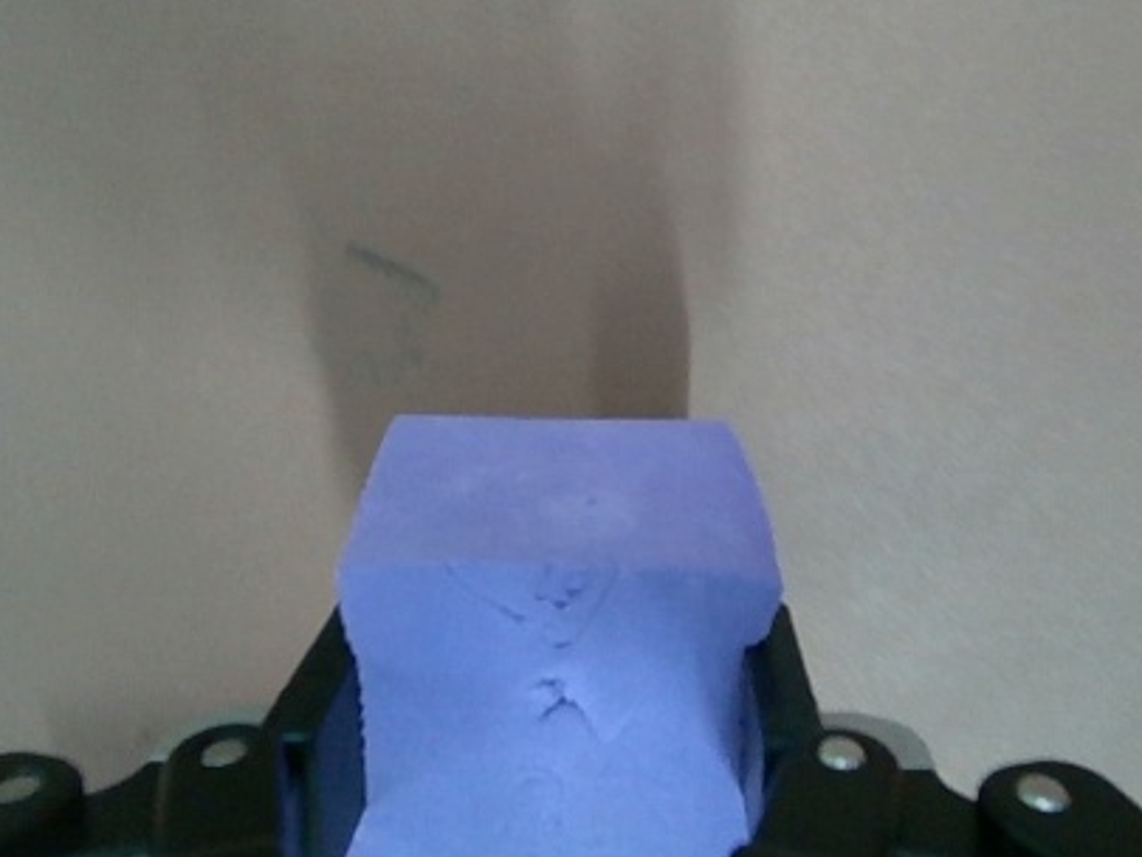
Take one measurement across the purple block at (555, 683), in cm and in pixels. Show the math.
Physical size ≈ 4.9 cm
Edge pixels: (362, 683), (745, 683)
Size in the image = 745 − 362 = 383 px
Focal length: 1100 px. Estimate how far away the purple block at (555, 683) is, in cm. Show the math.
Depth = focal length × physical size / size in the image = 1100 × 4.9 / 383 = 14.1 cm
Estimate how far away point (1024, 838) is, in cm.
10.1
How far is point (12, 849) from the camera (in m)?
0.10
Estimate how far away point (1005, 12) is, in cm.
20.1
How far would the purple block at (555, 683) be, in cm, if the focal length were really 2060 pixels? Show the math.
Depth = focal length × physical size / size in the image = 2060 × 4.9 / 383 = 26.4 cm
